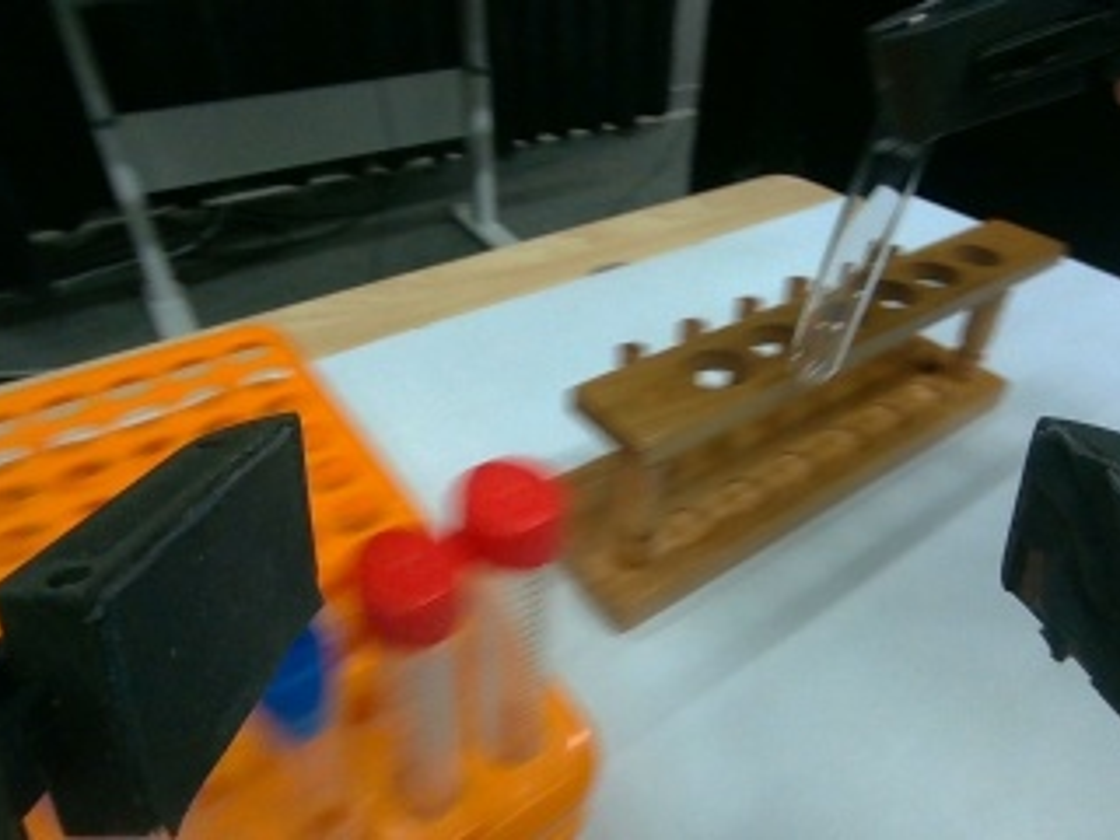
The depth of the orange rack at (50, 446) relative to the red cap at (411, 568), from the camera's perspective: farther.
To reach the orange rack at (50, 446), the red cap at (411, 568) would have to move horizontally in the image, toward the left.
